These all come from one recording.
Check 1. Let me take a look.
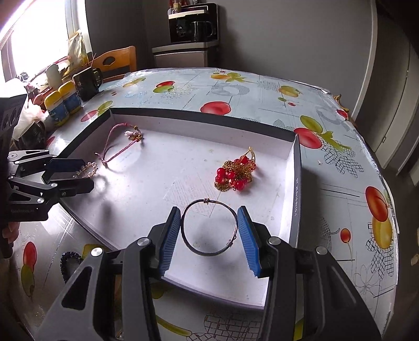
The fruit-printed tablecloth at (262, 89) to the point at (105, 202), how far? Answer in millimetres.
around 388 millimetres
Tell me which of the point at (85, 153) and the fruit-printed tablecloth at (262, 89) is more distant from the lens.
the fruit-printed tablecloth at (262, 89)
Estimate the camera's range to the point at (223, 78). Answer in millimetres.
around 395 millimetres
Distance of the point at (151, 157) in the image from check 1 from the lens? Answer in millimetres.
around 194 millimetres
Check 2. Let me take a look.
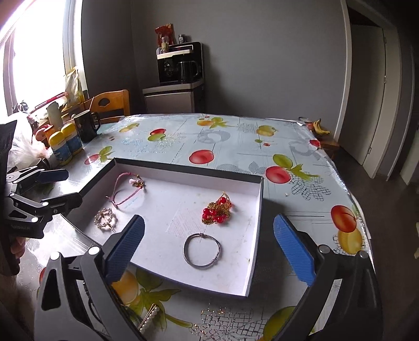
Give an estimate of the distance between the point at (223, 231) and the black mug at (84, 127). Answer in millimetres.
around 617 millimetres
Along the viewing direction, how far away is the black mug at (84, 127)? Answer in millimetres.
around 472 millimetres
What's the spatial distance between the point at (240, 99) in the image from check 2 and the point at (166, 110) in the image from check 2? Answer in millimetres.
around 631 millimetres
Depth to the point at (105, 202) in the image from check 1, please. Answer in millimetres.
around 153 millimetres
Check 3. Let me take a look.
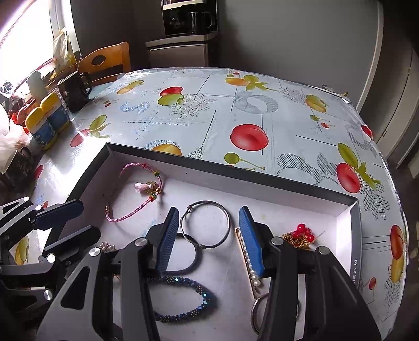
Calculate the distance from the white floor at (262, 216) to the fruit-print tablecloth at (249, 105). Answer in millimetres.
around 208 millimetres
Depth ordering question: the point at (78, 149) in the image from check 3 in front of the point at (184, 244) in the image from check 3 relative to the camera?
no
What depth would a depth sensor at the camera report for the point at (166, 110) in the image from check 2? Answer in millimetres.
around 1089 millimetres
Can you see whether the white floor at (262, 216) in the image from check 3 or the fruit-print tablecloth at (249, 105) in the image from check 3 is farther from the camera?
the fruit-print tablecloth
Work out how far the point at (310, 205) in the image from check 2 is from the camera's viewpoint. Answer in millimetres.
around 224 millimetres
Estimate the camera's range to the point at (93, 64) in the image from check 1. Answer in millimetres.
around 570 millimetres
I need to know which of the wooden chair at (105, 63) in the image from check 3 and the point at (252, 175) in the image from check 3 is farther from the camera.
the wooden chair at (105, 63) in the image from check 3
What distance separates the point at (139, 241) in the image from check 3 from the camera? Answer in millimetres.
around 76 millimetres
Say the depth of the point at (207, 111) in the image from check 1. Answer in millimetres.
around 269 millimetres
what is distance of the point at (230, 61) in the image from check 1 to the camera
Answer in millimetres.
around 1071 millimetres
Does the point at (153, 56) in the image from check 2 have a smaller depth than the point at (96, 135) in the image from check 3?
no
